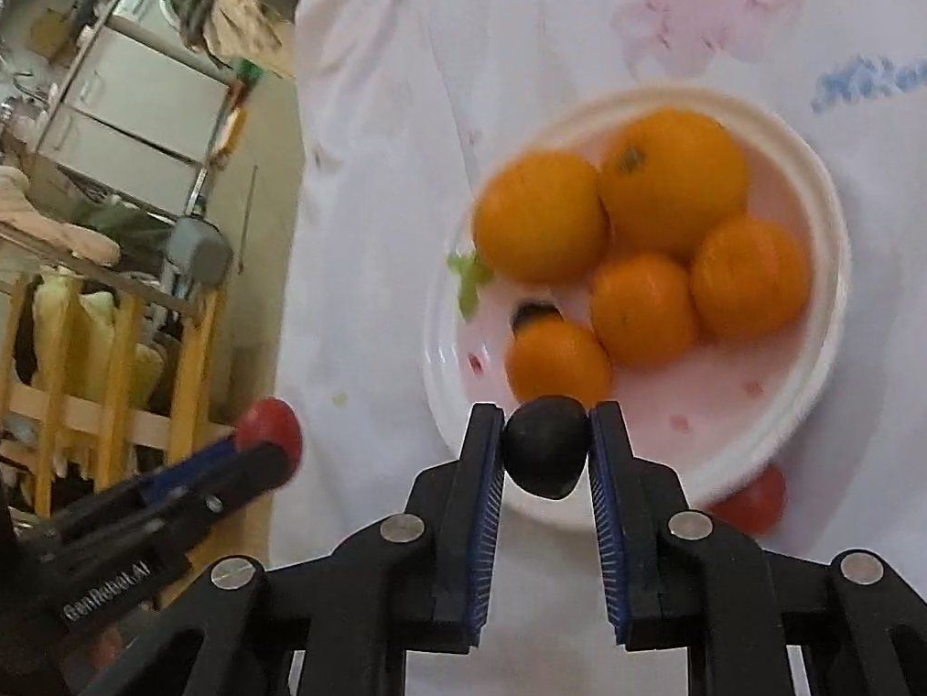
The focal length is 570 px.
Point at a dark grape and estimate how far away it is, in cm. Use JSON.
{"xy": [546, 445], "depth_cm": 11.1}
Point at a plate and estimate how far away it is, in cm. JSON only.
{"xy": [830, 329], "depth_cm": 16.9}
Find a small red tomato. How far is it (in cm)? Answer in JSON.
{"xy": [754, 500], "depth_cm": 17.2}
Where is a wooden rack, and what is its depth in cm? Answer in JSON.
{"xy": [102, 365], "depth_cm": 134.8}
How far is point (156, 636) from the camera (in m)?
0.05
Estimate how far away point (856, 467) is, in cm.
16.3
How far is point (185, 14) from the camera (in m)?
0.73
